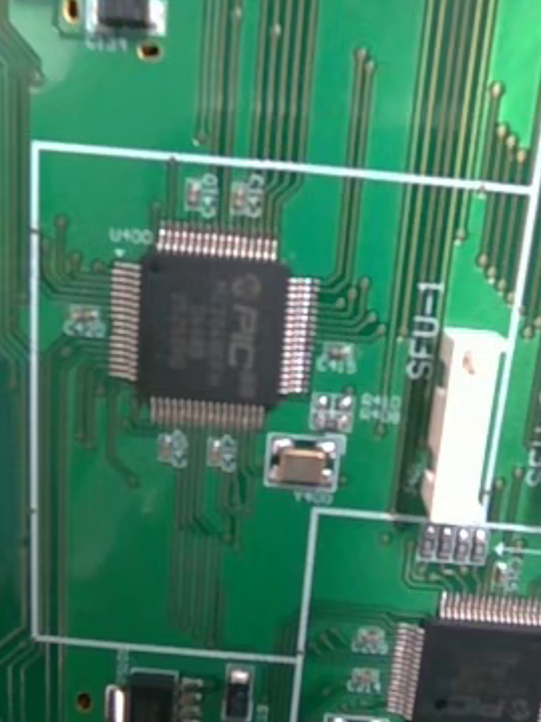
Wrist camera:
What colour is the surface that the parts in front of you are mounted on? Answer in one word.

Green

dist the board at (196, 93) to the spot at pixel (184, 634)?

That's roughly 1.5 inches.

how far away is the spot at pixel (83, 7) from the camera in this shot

About 2.1 inches from the camera.

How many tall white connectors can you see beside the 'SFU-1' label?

There is one white connector beside that label.

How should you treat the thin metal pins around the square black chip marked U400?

Avoid touching or bending them.

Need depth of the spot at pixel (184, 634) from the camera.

2.3 inches.

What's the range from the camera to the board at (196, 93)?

Roughly 2.1 inches.

